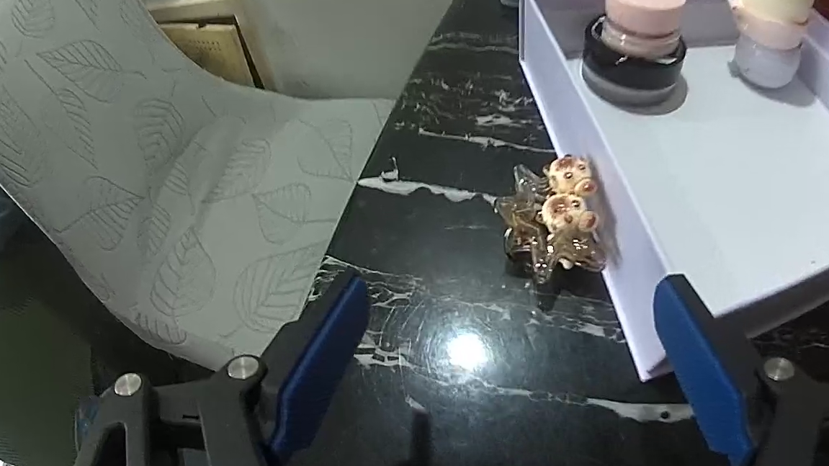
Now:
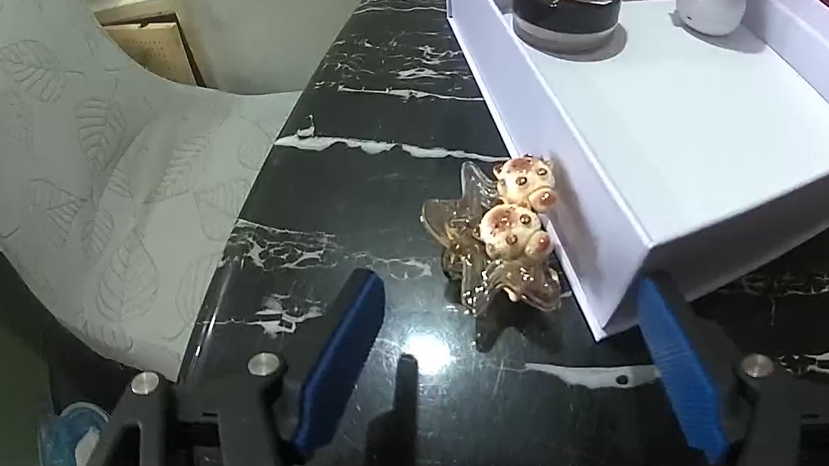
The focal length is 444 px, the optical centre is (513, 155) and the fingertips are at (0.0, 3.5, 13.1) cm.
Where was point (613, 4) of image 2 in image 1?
[677, 61]
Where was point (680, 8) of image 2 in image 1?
[738, 58]
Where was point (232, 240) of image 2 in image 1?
[323, 277]
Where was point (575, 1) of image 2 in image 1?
[642, 59]
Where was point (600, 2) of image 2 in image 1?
[665, 61]
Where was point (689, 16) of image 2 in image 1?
[746, 68]
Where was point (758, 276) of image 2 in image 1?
[787, 329]
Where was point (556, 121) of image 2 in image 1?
[618, 185]
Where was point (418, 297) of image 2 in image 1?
[492, 336]
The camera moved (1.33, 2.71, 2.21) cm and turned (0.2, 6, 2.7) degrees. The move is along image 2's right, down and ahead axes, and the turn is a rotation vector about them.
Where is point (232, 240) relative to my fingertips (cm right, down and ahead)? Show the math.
Same point in image 1: (323, 277)
Lens distortion: significant, but it mostly cancels in the depth
Corrected for the turn = (323, 277) rotated by (-0.2, -6, -2.7) degrees = (271, 296)
Shift in y = 296 - 240 = 56 px
Pixels from centre = 296 - 155 = 141 px
Depth = (focal length · move down - pixels from centre · move ahead) / shift = (444 · 2.71 - 141 · 2.21) / 56 = (1203.24 - 311.61) / 56 = 891.63 / 56 = 15.9 cm
Right of the camera ≈ -12.0 cm
Down from the camera ≈ 3.7 cm
Offset = (right, down, depth) - fingertips = (-12.0, 3.7, 15.9) - (0.0, 3.5, 13.1) = (-12.0, 0.2, 2.8) cm
Between the fingers? no
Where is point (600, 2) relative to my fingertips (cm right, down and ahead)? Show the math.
Same point in image 1: (665, 61)
Lens distortion: small
Corrected for the turn = (665, 61) rotated by (-0.2, -6, -2.7) degrees = (610, 60)
Shift in y = 60 - 2 = 58 px
Pixels from centre = 60 - 155 = -95 px
Depth = (focal length · move down - pixels from centre · move ahead) / shift = (444 · 2.71 - (-95) · 2.21) / 58 = (1203.24 - (-209.95)) / 58 = 1413.19 / 58 = 24.4 cm
Right of the camera ≈ 5.0 cm
Down from the camera ≈ -8.8 cm
Offset = (right, down, depth) - fingertips = (5.0, -8.8, 24.4) - (0.0, 3.5, 13.1) = (5.0, -12.3, 11.3) cm
Between the fingers? no
